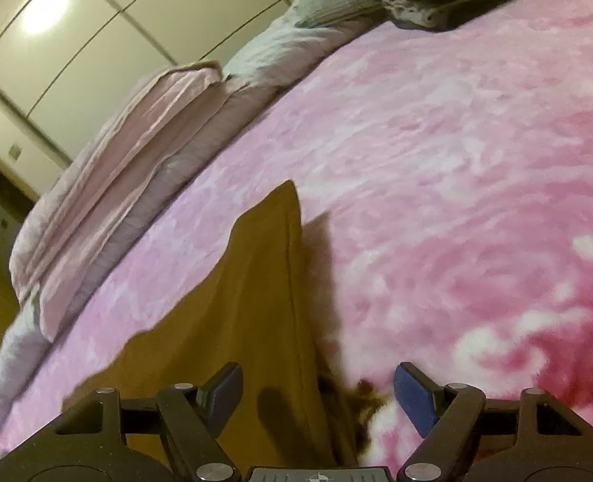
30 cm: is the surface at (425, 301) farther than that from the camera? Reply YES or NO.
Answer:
NO
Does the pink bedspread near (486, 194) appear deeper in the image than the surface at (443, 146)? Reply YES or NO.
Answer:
NO
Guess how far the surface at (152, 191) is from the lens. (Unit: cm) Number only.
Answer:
74.2
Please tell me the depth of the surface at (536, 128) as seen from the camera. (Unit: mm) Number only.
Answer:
231
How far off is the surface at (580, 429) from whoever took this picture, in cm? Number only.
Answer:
5.3
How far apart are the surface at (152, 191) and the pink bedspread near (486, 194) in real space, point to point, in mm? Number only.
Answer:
690
